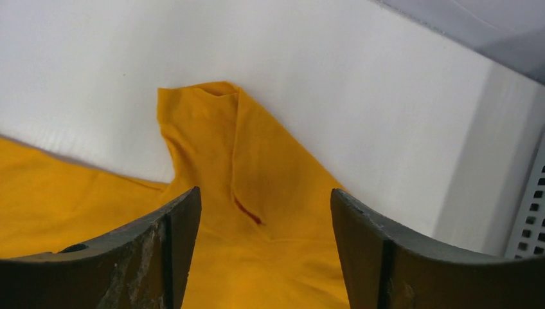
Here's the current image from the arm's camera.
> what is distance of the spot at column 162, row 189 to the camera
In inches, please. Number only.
7
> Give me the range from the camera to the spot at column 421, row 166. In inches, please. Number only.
9
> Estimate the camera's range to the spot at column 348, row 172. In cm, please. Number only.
21
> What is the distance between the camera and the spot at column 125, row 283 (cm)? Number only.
7
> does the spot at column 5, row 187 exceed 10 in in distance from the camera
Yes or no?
no
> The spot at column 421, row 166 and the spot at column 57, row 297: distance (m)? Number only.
0.23
